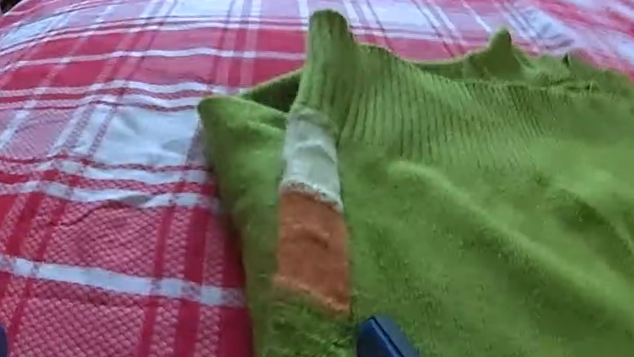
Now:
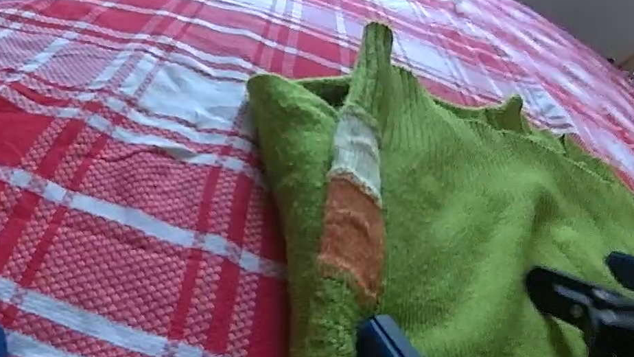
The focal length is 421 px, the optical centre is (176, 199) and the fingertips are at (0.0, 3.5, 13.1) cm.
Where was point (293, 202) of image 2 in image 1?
[247, 226]
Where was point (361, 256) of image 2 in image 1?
[323, 270]
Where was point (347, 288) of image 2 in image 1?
[307, 312]
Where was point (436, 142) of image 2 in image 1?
[412, 118]
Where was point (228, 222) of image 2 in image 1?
[183, 262]
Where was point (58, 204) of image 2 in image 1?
[27, 277]
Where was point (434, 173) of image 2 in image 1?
[409, 154]
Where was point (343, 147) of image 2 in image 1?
[292, 156]
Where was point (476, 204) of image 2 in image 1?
[464, 172]
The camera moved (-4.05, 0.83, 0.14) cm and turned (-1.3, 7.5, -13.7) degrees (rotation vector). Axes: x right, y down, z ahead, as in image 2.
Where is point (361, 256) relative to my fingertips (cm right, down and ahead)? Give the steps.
In image 1: (323, 270)
Lens distortion: too large to triangulate
Depth ≈ 11.7 cm
Right of the camera ≈ 5.6 cm
Down from the camera ≈ 1.7 cm
From the fingertips = (right, down, depth) - fingertips = (5.6, 1.7, 11.7) - (0.0, 3.5, 13.1) = (5.6, -1.8, -1.4) cm
Between the fingers? no
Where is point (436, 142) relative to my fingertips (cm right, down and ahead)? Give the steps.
In image 1: (412, 118)
Lens distortion: too large to triangulate
Depth ≈ 18.0 cm
Right of the camera ≈ 13.0 cm
Down from the camera ≈ -2.8 cm
From the fingertips = (right, down, depth) - fingertips = (13.0, -2.8, 18.0) - (0.0, 3.5, 13.1) = (13.0, -6.3, 4.9) cm
Between the fingers? no
